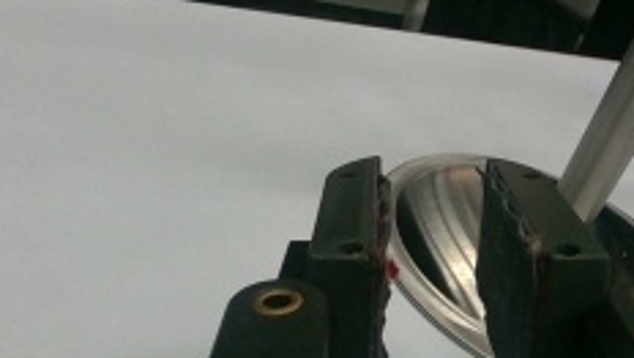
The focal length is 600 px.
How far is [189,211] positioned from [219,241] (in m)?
0.02

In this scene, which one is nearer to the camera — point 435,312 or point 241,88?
point 435,312

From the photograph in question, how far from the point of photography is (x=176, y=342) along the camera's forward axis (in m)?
0.16

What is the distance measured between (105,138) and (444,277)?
0.458ft

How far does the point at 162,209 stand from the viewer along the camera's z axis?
20.9cm

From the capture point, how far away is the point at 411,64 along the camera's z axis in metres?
0.39

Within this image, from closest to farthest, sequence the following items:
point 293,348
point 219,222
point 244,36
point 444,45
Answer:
point 293,348
point 219,222
point 244,36
point 444,45

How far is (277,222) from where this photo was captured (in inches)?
8.55

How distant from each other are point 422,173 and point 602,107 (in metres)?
0.09

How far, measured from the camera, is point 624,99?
0.19 meters

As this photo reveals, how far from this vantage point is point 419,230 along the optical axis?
0.23m

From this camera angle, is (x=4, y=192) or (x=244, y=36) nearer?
(x=4, y=192)

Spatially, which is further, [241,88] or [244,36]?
[244,36]

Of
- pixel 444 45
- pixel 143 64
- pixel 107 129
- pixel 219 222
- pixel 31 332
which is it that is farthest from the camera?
pixel 444 45

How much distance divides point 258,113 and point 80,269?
0.13 metres

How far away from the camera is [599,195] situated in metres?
0.21

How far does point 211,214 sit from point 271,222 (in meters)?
0.02

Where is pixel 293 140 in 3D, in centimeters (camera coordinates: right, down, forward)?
(-1.0, -1.7, 26.9)

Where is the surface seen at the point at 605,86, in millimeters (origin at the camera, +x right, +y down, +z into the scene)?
(234, -76, 463)

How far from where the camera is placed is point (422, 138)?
301 millimetres

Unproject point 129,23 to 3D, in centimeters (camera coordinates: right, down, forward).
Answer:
(-10.1, -8.5, 33.7)

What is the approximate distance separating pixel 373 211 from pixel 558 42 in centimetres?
193.9

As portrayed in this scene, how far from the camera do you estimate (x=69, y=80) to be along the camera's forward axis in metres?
0.27
